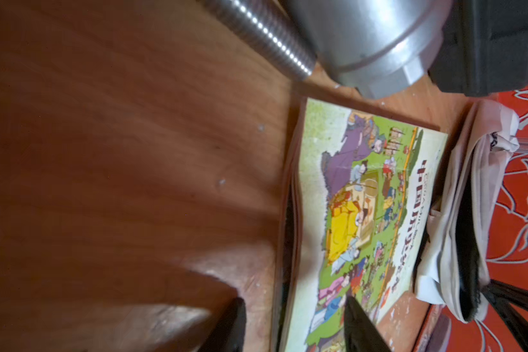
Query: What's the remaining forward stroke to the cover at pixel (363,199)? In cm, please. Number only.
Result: 5.6
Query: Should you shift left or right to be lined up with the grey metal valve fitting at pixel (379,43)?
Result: right
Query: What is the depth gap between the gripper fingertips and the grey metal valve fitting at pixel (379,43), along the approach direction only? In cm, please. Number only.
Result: 1.6
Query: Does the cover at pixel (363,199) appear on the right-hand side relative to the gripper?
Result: yep
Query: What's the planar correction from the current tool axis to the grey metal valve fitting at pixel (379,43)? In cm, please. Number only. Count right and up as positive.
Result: (2.7, 9.5)
